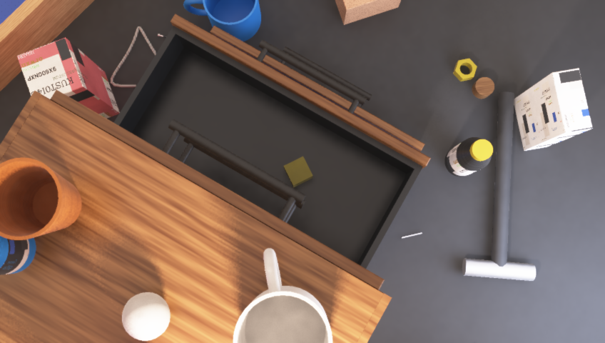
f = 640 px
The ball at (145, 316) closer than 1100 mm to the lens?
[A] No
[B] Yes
B

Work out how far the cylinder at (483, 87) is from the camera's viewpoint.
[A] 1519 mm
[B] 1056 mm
B

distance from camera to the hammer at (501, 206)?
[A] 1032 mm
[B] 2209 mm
A

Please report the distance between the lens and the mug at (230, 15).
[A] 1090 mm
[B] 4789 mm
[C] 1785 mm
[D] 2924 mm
A

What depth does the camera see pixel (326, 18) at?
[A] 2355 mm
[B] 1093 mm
B

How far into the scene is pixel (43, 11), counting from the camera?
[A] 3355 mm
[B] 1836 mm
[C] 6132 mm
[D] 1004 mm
D

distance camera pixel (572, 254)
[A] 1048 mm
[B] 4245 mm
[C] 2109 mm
A

